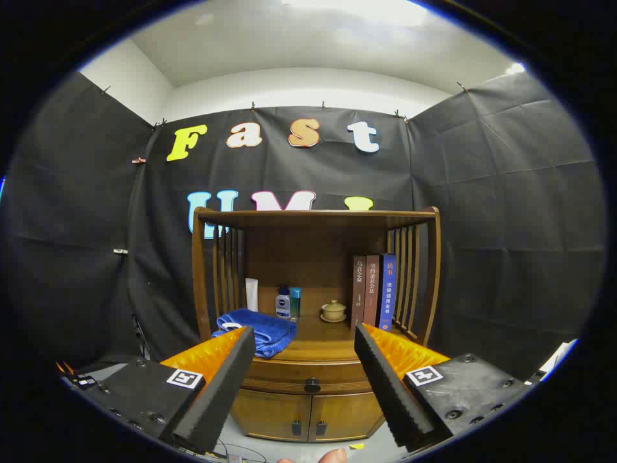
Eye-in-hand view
Give the depth of the lidded cup relative to the camera. No need to be exact. Answer in a sentence.
Answer:
The depth is 64 cm.
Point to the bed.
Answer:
I can't spot any bed.
Please determine how far apart the drawer located at column 310, row 378 and the spot at pixel column 145, row 144 are. No need to be exact. Tell me briefly.
Answer:
Approximately 184 cm.
How far away from the viewer does the spot at pixel column 137, row 213 sit? No need to be exact. Tell me briefly.
Answer:
Around 103 cm.
Say how far the spot at pixel column 184, row 200 is from the wooden cabinet located at column 313, row 282. No need to be exact. Tell me briefly.
Answer:
94 cm
The spot at pixel column 416, row 247 — depth? No need to be exact. Tell me briefly.
Answer:
Somewhere near 51 cm.
